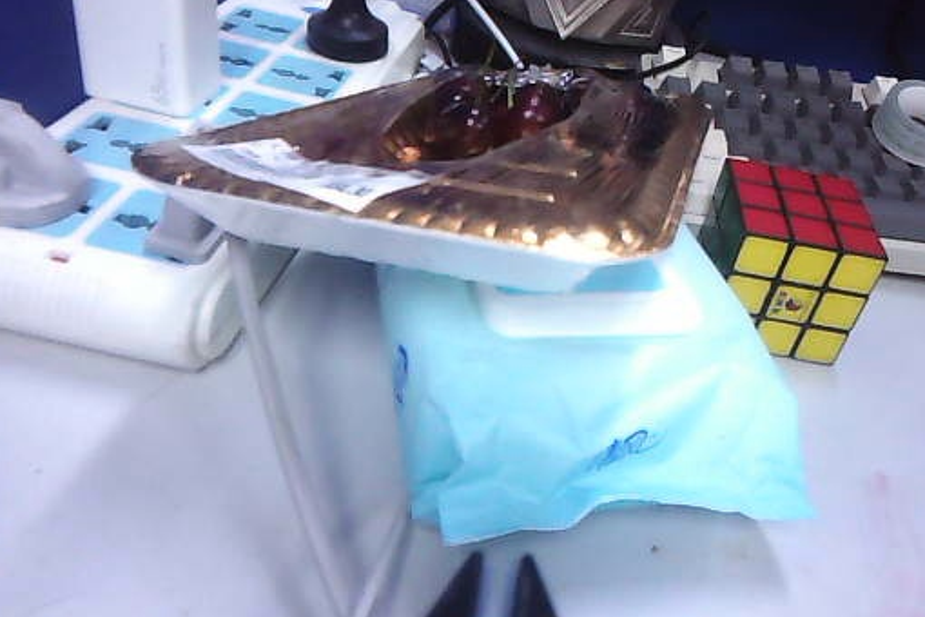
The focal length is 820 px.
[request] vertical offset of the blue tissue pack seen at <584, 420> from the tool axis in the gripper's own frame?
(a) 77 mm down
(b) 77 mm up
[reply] (a)
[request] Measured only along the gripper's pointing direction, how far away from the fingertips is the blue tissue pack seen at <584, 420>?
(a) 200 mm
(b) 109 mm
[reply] (b)
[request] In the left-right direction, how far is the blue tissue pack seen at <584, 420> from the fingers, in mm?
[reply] 9 mm to the right
